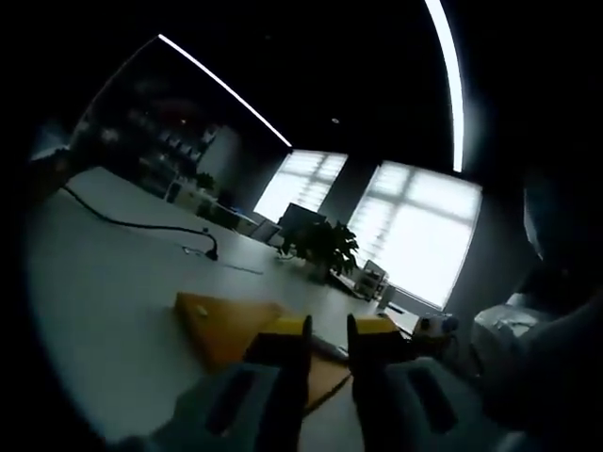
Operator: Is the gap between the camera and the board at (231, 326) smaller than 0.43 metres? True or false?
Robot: true
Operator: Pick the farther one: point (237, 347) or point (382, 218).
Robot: point (382, 218)
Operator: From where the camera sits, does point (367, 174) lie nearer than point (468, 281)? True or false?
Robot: false
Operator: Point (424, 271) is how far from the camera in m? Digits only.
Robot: 2.40
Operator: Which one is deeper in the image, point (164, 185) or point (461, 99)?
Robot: point (164, 185)
